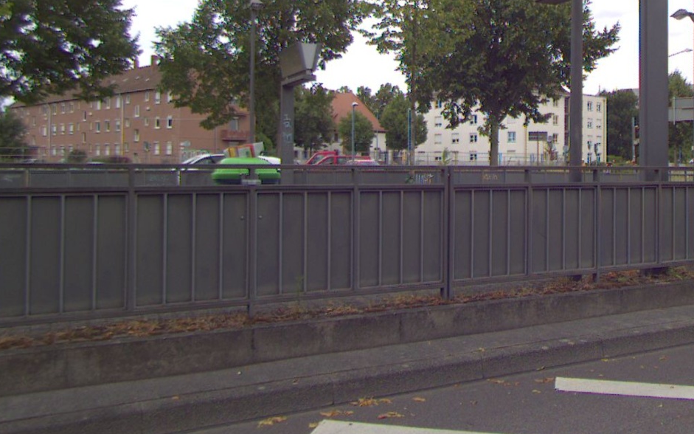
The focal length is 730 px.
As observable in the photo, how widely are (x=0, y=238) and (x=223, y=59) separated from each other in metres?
24.4

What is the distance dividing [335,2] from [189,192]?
25.2 m

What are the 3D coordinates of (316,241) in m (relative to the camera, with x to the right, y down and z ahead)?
(-0.19, 0.15, 5.00)

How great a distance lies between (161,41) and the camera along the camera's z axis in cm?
2824

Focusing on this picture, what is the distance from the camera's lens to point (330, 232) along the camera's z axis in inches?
198

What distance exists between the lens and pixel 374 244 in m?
5.17

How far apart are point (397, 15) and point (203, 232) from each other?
44.2 feet

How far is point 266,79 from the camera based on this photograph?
101 ft

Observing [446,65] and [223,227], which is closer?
[223,227]

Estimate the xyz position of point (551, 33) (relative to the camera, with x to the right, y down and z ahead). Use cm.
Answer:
(848, -733, 2901)

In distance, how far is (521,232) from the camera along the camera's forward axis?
557cm

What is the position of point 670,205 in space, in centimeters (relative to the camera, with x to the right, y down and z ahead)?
(289, -8, 614)

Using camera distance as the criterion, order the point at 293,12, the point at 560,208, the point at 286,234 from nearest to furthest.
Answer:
the point at 286,234 → the point at 560,208 → the point at 293,12

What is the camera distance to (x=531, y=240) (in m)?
5.62

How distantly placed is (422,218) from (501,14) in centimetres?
2812

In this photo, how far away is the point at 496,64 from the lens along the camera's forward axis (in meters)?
30.5

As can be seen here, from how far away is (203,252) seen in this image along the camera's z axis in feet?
15.5

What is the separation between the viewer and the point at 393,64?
101 feet

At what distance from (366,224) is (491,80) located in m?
27.4

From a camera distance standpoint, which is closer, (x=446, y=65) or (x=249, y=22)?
(x=249, y=22)

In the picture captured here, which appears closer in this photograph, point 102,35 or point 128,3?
point 102,35

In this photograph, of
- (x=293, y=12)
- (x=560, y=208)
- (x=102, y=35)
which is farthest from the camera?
(x=293, y=12)

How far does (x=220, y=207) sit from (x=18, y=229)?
1058 millimetres
